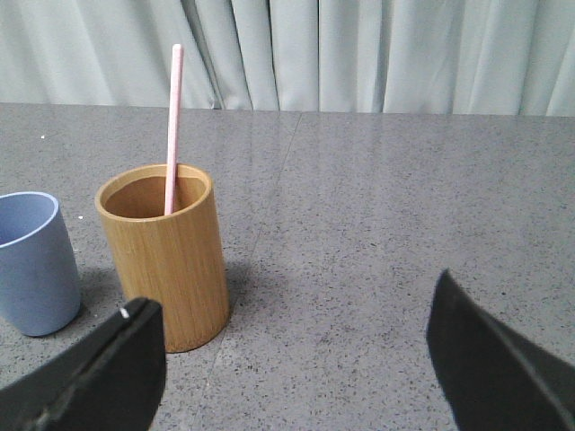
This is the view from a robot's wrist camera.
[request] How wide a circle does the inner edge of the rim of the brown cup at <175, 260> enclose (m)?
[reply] about 0.077 m
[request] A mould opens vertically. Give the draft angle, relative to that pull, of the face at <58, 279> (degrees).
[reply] about 7 deg
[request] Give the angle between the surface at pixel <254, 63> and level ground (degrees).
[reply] about 90 deg
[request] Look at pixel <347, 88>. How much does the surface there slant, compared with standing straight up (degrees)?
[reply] about 2 deg
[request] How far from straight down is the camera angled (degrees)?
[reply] about 55 deg
